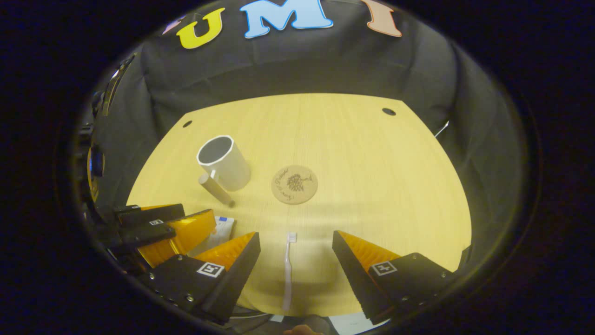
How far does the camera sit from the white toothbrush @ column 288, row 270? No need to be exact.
0.19 metres
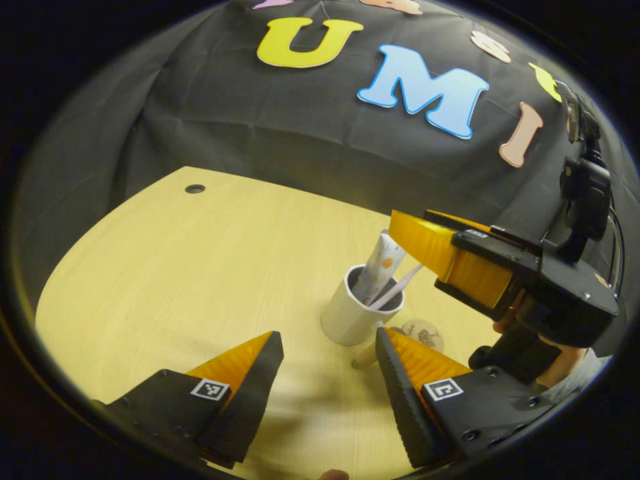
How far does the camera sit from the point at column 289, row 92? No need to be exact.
0.54 metres
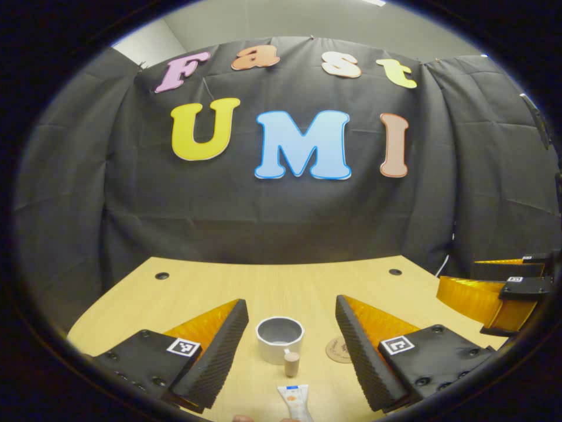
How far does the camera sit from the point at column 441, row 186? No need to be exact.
0.52 metres
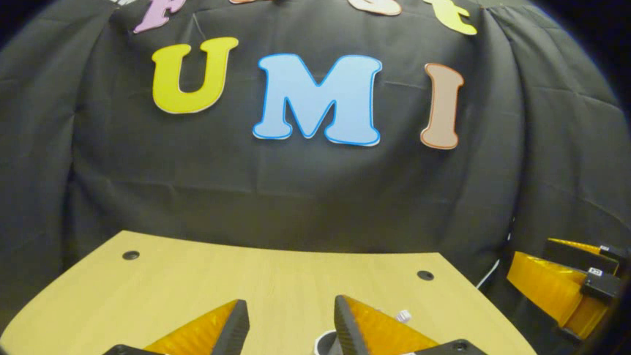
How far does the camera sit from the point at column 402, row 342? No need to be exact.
0.07 metres
